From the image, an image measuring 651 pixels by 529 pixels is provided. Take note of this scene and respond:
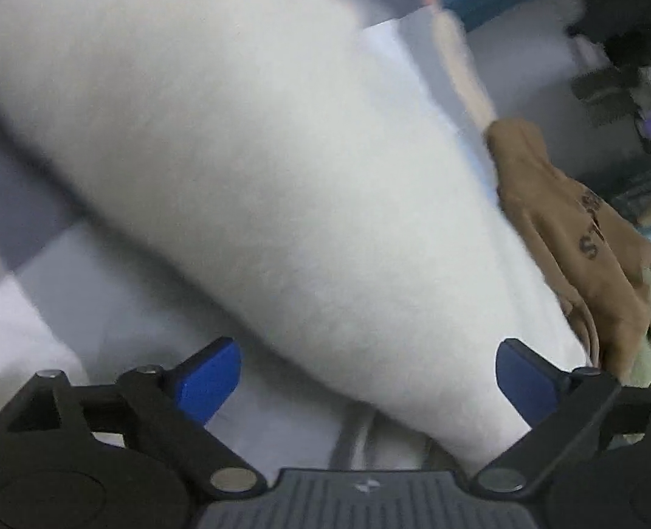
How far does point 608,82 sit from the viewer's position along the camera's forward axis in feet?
5.652

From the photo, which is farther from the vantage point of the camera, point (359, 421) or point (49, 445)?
point (359, 421)

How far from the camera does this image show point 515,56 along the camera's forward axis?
204.7cm

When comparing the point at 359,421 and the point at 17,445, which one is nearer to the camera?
the point at 17,445

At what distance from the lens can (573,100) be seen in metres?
1.974

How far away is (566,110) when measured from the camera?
201.1cm

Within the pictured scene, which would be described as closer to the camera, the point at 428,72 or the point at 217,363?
the point at 217,363

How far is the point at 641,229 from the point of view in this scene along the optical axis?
147.9cm

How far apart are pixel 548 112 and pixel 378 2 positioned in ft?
6.256

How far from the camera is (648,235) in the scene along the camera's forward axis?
1.465 metres

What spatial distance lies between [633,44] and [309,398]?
60.37 inches

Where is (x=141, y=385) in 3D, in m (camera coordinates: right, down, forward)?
(-0.042, 0.027, 0.094)

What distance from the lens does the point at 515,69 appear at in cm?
207.7

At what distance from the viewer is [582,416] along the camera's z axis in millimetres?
74

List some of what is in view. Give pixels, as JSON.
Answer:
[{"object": "thick white fleecy garment", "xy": [225, 137]}]

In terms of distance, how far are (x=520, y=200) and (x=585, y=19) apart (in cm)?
102.2

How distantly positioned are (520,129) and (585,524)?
0.962m

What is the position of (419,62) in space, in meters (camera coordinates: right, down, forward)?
(0.134, -0.296, 0.609)
